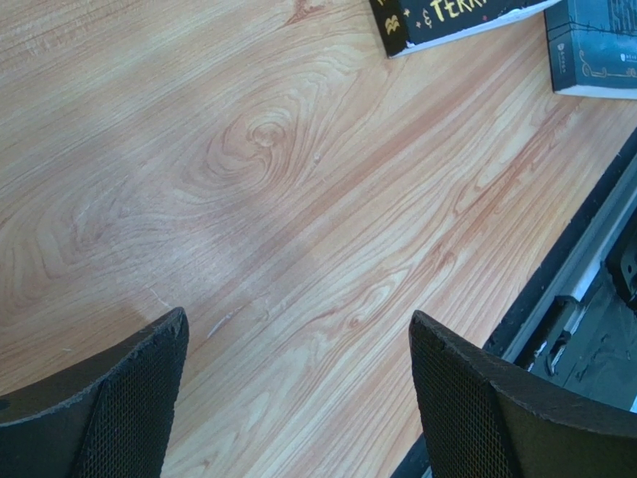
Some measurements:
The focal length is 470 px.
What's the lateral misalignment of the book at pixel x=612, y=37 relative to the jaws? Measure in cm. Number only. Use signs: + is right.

22.1

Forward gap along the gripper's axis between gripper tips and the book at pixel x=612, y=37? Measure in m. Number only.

0.257

